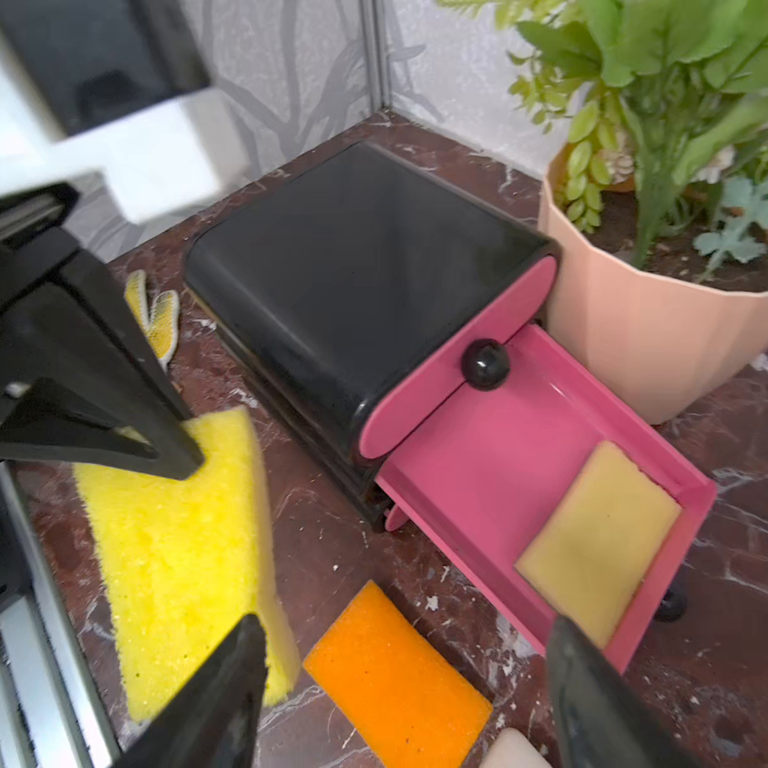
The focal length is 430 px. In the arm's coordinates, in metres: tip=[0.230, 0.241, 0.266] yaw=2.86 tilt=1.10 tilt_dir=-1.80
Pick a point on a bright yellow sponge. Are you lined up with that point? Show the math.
Bright yellow sponge: pixel (182, 534)
Where the gripper would land, going straight down: (434, 695)
Offset right in the image: about -0.092 m
Offset up in the image: about 0.040 m
Image right, in the arm's axes = (cos(yaw), sin(yaw)) = (cos(2.86), sin(2.86)) = (-0.961, 0.278)
Image up, in the arm's axes = (-sin(yaw), cos(yaw)) = (-0.278, -0.961)
Move = offset right * image right + offset up * image up = -0.092 * (-0.961, 0.278) + 0.040 * (-0.278, -0.961) = (0.077, -0.064) m
Goal = tip + move = (0.230, 0.241) + (0.077, -0.064) = (0.307, 0.177) m
Distance to move = sqrt(0.077^2 + (-0.064)^2) = 0.100 m
Lined up (within 0.02 m)? 0.100 >= 0.02, so no
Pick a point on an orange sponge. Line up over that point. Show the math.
Orange sponge: pixel (404, 697)
Where the gripper would land, going straight down: (434, 695)
Offset right in the image: about -0.020 m
Offset up in the image: about 0.000 m
Image right, in the arm's axes = (cos(yaw), sin(yaw)) = (cos(2.86), sin(2.86)) = (-0.961, 0.278)
Image up, in the arm's axes = (-sin(yaw), cos(yaw)) = (-0.278, -0.961)
Move = offset right * image right + offset up * image up = -0.020 * (-0.961, 0.278) + 0.000 * (-0.278, -0.961) = (0.019, -0.006) m
Goal = tip + move = (0.230, 0.241) + (0.019, -0.006) = (0.249, 0.235) m
Distance to move = sqrt(0.019^2 + (-0.006)^2) = 0.01992 m
Already lined up (within 0.02 m)? 0.01992 < 0.02, so yes
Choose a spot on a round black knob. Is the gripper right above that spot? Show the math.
Round black knob: pixel (485, 358)
Where the gripper would land, going straight down: (434, 695)
Offset right in the image: about 0.039 m
Offset up in the image: about 0.149 m
Image right, in the arm's axes = (cos(yaw), sin(yaw)) = (cos(2.86), sin(2.86)) = (-0.961, 0.278)
Image up, in the arm's axes = (-sin(yaw), cos(yaw)) = (-0.278, -0.961)
Move = offset right * image right + offset up * image up = 0.039 * (-0.961, 0.278) + 0.149 * (-0.278, -0.961) = (-0.079, -0.132) m
Goal = tip + move = (0.230, 0.241) + (-0.079, -0.132) = (0.151, 0.109) m
Distance to move = sqrt((-0.079)^2 + (-0.132)^2) = 0.154 m
Lined up (within 0.02 m)? 0.154 >= 0.02, so no
